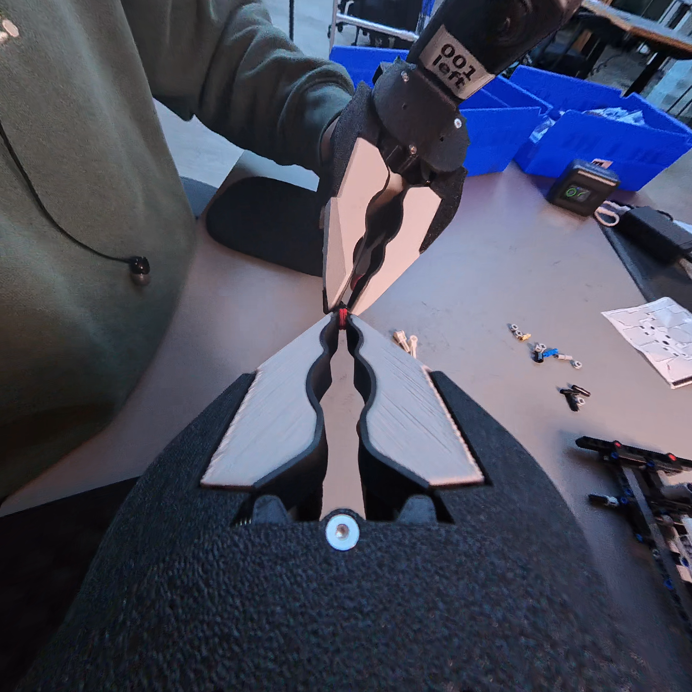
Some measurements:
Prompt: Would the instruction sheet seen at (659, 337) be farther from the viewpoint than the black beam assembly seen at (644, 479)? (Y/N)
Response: Y

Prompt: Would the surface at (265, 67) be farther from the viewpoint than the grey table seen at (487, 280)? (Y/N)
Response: N

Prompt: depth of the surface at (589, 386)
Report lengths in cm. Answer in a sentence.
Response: The camera is separated from the surface at (589, 386) by 29.2 centimeters.

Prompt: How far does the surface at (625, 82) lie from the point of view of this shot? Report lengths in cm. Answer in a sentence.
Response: Measured from the camera, the surface at (625, 82) is 335.3 centimeters away.

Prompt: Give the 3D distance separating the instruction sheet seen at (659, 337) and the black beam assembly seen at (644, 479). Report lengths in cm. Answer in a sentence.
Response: A string stretched from the instruction sheet seen at (659, 337) to the black beam assembly seen at (644, 479) would measure 20.9 centimeters.

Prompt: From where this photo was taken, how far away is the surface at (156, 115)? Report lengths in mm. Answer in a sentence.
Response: Measured from the camera, the surface at (156, 115) is 242 millimeters away.

